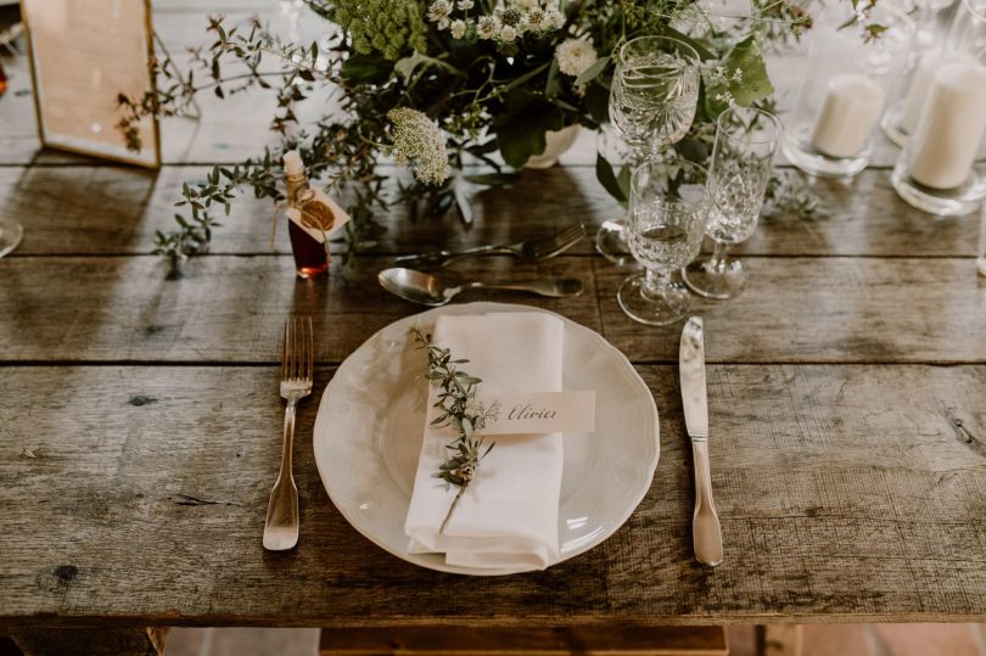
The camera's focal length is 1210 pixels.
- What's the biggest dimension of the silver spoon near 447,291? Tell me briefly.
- around 17.4 centimetres
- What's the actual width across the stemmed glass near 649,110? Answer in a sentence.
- That'd be about 7.0 centimetres.
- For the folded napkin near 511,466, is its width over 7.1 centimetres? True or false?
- true
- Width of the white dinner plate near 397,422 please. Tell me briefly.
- 26.1 centimetres or so.
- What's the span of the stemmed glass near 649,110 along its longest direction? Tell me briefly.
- Looks like 19.6 centimetres.
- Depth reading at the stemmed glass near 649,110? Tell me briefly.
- 102.2 centimetres from the camera.
